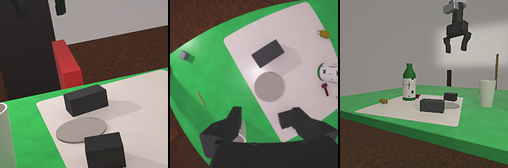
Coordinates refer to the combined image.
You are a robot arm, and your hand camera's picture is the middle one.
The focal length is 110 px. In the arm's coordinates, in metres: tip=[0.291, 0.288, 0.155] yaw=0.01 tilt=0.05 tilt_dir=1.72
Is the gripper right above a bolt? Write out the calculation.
Bolt: pixel (324, 87)
Spot straight below the gripper: (258, 85)
Error right in the picture ≈ 0.232 m
Error up in the picture ≈ 0.003 m
Picture right, in the arm's axes = (cos(yaw), sin(yaw)) = (cos(0.01), sin(0.01)) = (1.000, 0.010)
Picture up, in the arm's axes = (-sin(yaw), cos(yaw)) = (-0.010, 1.000)
Move = error right × picture right + error up × picture up = 0.232 × (1.000, 0.010) + 0.003 × (-0.010, 1.000) = (0.232, 0.005) m
New position = tip + move = (0.291, 0.288) + (0.232, 0.005) = (0.523, 0.293) m
Distance to move = √(0.232² + 0.005²) = 0.232 m
Lined up (within 0.02 m)? 0.232 ≥ 0.02, so no
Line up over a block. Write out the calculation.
Block: pixel (267, 53)
Spot straight below the gripper: (258, 85)
Error right in the picture ≈ 0.020 m
Error up in the picture ≈ 0.096 m
Picture right, in the arm's axes = (cos(yaw), sin(yaw)) = (cos(0.01), sin(0.01)) = (1.000, 0.010)
Picture up, in the arm's axes = (-sin(yaw), cos(yaw)) = (-0.010, 1.000)
Move = error right × picture right + error up × picture up = 0.020 × (1.000, 0.010) + 0.096 × (-0.010, 1.000) = (0.019, 0.096) m
New position = tip + move = (0.291, 0.288) + (0.019, 0.096) = (0.310, 0.384) m
Distance to move = √(0.019² + 0.096²) = 0.098 m
Lined up to begin with (within 0.02 m)? 0.098 ≥ 0.02, so no
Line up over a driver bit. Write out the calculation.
Driver bit: pixel (200, 98)
Spot straight below the gripper: (258, 85)
Error right in the picture ≈ -0.203 m
Error up in the picture ≈ -0.054 m
Picture right, in the arm's axes = (cos(yaw), sin(yaw)) = (cos(0.01), sin(0.01)) = (1.000, 0.010)
Picture up, in the arm's axes = (-sin(yaw), cos(yaw)) = (-0.010, 1.000)
Move = error right × picture right + error up × picture up = -0.203 × (1.000, 0.010) + (-0.054) × (-0.010, 1.000) = (-0.202, -0.056) m
New position = tip + move = (0.291, 0.288) + (-0.202, -0.056) = (0.089, 0.232) m
Distance to move = √((-0.202)² + (-0.056)²) = 0.210 m
Lined up to begin with (within 0.02 m)? 0.210 ≥ 0.02, so no
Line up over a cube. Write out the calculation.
Cube: pixel (184, 55)
Spot straight below the gripper: (258, 85)
Error right in the picture ≈ -0.254 m
Error up in the picture ≈ 0.098 m
Picture right, in the arm's axes = (cos(yaw), sin(yaw)) = (cos(0.01), sin(0.01)) = (1.000, 0.010)
Picture up, in the arm's axes = (-sin(yaw), cos(yaw)) = (-0.010, 1.000)
Move = error right × picture right + error up × picture up = -0.254 × (1.000, 0.010) + 0.098 × (-0.010, 1.000) = (-0.255, 0.095) m
New position = tip + move = (0.291, 0.288) + (-0.255, 0.095) = (0.036, 0.383) m
Distance to move = √((-0.255)² + 0.095²) = 0.272 m
Lined up to begin with (within 0.02 m)? 0.272 ≥ 0.02, so no
